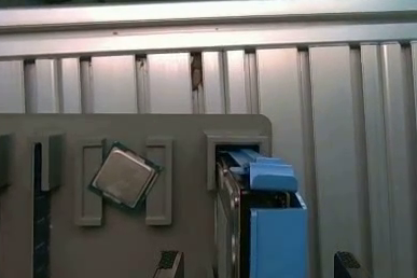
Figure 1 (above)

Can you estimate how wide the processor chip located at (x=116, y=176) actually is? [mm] 38mm
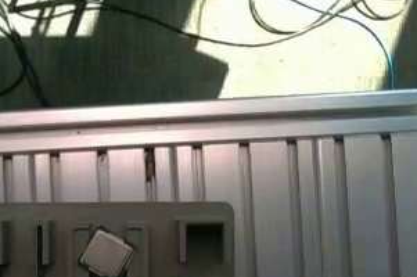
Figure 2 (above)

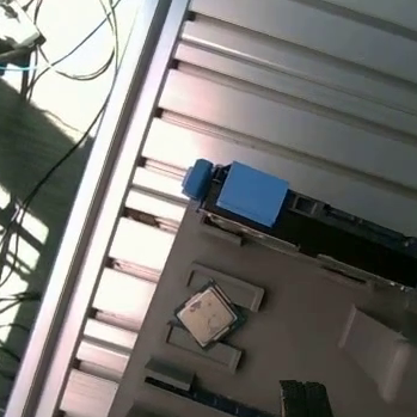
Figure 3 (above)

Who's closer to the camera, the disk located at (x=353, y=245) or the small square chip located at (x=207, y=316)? The disk
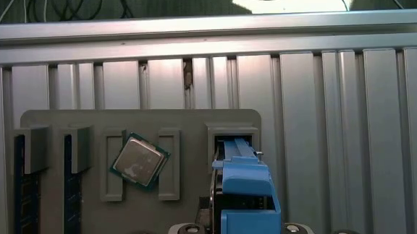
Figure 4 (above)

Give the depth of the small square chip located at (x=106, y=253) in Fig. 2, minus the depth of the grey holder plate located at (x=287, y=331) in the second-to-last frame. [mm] 90mm
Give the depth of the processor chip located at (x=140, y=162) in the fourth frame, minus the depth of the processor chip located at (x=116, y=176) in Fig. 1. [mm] -51mm
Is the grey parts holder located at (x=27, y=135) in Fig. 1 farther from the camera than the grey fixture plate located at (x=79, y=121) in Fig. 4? Yes
